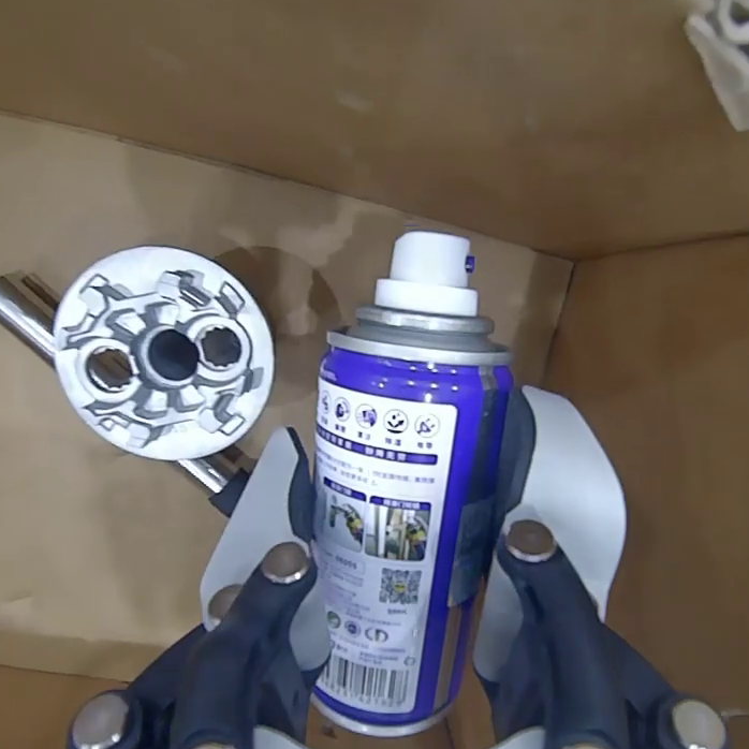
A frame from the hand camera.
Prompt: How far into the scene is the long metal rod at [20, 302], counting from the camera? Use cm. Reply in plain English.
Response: The range from the camera to the long metal rod at [20, 302] is 16.4 centimeters.

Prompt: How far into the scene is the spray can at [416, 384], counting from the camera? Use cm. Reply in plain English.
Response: The range from the camera to the spray can at [416, 384] is 9.6 centimeters.

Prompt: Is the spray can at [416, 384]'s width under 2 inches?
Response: Yes.

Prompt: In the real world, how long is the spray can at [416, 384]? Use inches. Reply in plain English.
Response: The longest visible dimension of the spray can at [416, 384] is 4.4 inches.

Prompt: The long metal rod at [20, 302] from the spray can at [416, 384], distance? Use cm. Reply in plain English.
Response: The distance of the long metal rod at [20, 302] from the spray can at [416, 384] is about 14.8 centimeters.

